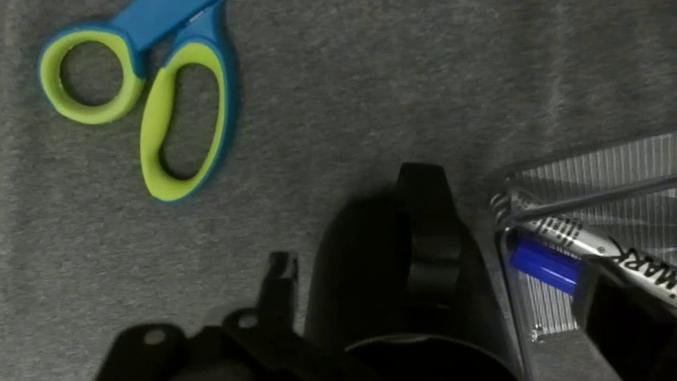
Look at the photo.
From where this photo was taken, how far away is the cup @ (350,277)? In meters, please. 0.183 meters.
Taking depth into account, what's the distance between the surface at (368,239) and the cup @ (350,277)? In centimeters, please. 2.1 centimeters.
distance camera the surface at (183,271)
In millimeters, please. 278 millimeters.
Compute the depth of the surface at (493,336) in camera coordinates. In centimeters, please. 16.1 centimeters.
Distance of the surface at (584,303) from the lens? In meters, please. 0.154 meters.
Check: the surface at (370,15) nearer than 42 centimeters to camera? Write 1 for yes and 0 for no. 1
